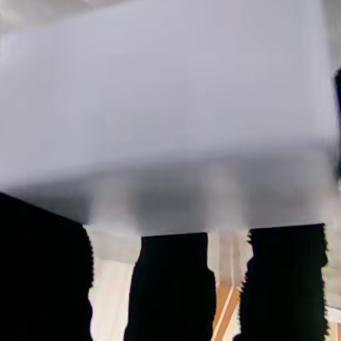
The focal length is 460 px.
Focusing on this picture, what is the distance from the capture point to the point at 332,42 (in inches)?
4.86

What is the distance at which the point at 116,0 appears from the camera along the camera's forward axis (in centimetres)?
12.3

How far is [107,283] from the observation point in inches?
19.48

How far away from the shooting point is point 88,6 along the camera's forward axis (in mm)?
127

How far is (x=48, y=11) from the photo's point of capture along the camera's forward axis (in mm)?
131

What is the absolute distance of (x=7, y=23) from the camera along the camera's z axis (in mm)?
141

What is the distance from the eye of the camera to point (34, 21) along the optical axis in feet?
0.451
